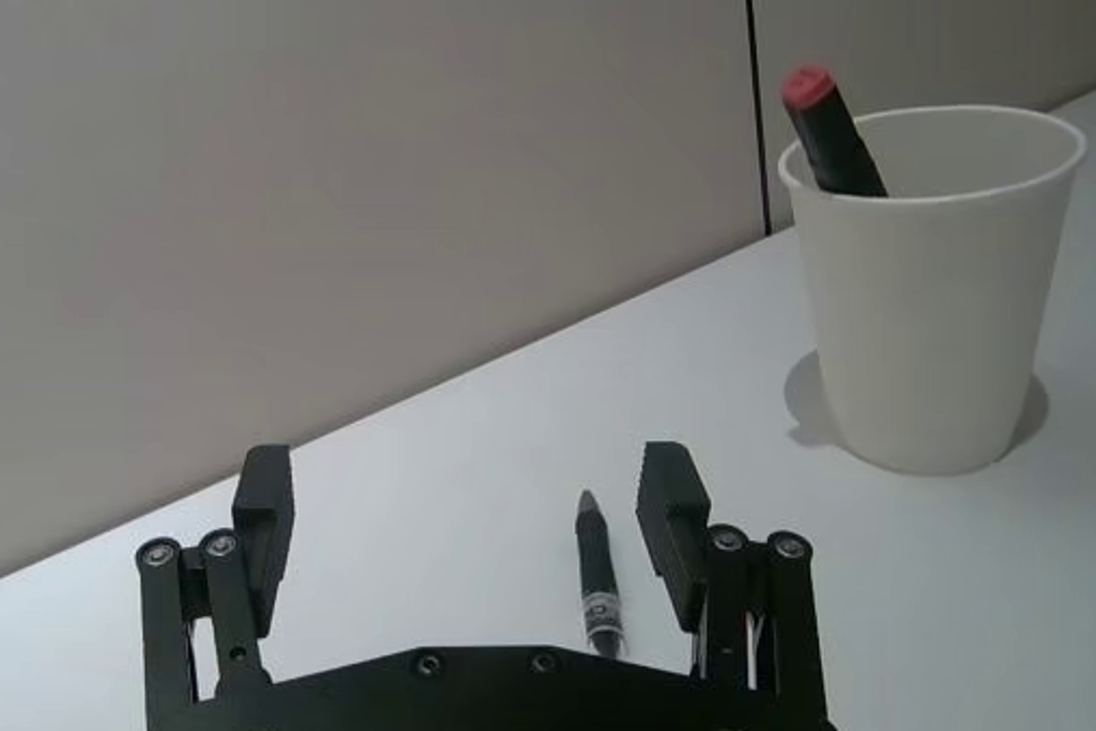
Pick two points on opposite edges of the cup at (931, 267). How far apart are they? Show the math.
Real size ≈ 12.9 cm
Edge pixels: (931, 109), (931, 472)
Apparent size = 472 − 109 = 363 px
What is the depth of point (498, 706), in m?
0.11
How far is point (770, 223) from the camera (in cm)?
50.7
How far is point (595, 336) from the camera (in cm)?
44.7
